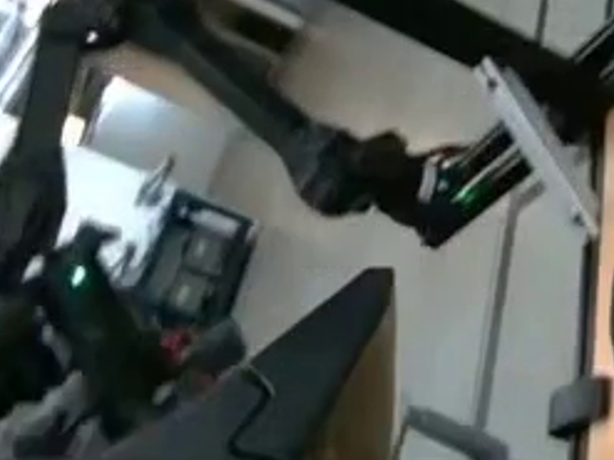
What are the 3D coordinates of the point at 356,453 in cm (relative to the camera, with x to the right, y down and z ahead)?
(0.5, 2.1, 7.7)

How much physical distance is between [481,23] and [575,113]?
4.14 inches

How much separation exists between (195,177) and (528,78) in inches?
157.01

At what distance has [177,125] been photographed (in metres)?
4.517

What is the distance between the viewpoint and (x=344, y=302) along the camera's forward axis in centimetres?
9.3

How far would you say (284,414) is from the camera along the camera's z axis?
0.219 ft

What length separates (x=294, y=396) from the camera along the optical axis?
0.229 feet

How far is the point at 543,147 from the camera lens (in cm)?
56.6

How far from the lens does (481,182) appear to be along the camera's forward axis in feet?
2.459

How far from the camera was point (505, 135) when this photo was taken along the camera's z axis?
2.373 ft

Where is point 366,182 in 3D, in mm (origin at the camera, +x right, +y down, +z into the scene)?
(60, -46, 778)

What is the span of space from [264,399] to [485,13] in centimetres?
53.9

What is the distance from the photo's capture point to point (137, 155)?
178.14 inches

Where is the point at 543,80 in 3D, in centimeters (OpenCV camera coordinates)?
(18.0, -11.3, 58.5)

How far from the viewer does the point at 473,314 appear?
2.685m

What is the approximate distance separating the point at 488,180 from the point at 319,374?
692 millimetres
